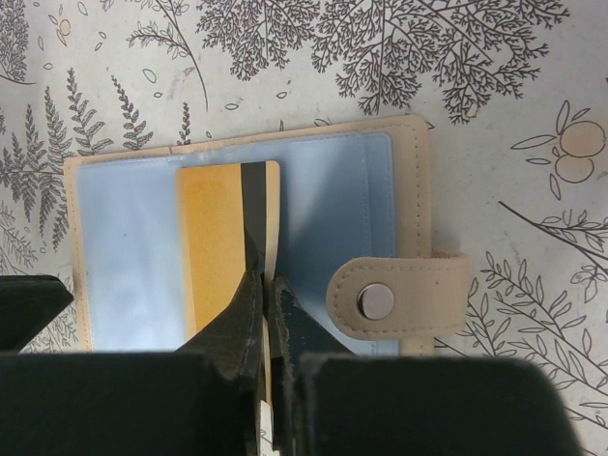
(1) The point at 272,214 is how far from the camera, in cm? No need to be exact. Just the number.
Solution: 15
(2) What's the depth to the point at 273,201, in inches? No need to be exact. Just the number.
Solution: 6
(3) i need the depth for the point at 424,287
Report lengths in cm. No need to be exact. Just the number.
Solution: 12
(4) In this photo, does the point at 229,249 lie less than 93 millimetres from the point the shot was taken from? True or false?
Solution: false
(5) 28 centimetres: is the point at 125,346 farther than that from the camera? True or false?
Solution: false
